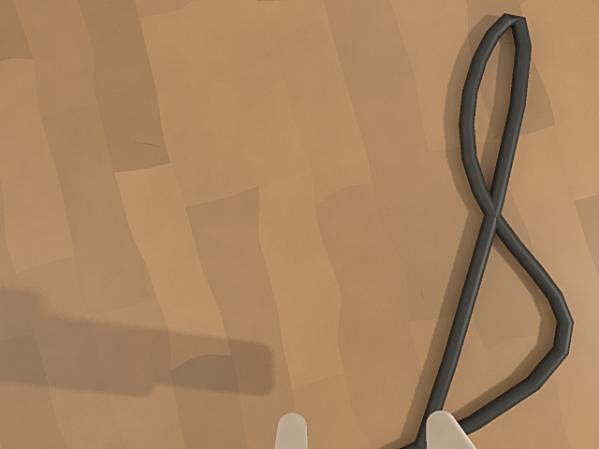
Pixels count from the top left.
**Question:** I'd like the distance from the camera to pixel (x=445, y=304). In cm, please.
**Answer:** 19.7 centimeters

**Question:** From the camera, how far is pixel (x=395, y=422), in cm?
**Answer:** 19.7 centimeters

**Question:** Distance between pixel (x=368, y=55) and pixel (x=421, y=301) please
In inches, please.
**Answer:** 4.3 inches

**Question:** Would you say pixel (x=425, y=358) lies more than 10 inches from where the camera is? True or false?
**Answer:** False

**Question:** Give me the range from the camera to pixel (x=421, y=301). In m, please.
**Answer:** 0.197 meters

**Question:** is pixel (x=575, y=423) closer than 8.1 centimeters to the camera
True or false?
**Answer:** False

